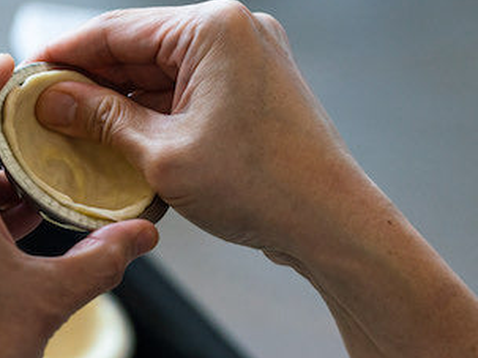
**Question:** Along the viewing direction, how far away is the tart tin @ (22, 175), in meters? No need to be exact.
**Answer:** Its depth is about 0.75 m.

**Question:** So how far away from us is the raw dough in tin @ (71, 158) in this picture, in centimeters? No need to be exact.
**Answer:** It's about 78 cm away.

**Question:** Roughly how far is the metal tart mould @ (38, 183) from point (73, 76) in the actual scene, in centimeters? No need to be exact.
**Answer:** Around 5 cm, point to point.

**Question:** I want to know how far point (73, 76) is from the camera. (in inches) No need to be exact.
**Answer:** Maybe 31 in.

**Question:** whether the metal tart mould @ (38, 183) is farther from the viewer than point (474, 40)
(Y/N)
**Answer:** N

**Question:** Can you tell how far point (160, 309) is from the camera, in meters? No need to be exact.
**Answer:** Around 1.03 m.

